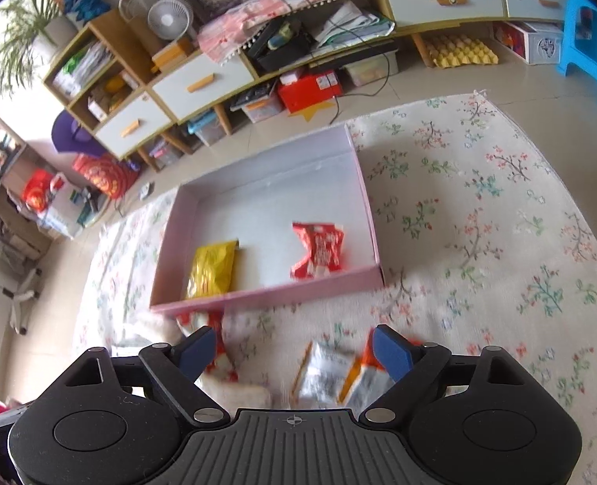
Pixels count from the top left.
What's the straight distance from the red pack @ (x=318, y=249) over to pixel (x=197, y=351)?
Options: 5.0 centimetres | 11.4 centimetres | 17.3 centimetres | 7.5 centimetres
17.3 centimetres
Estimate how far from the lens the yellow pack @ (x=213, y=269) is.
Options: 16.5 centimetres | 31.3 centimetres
31.3 centimetres
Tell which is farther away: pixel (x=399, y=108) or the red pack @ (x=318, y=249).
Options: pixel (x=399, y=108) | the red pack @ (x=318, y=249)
pixel (x=399, y=108)
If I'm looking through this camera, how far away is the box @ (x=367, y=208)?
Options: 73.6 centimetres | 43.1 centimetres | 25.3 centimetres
25.3 centimetres
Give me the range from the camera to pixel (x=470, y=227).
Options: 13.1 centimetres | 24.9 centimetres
24.9 centimetres
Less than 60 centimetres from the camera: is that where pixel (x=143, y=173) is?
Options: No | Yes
No
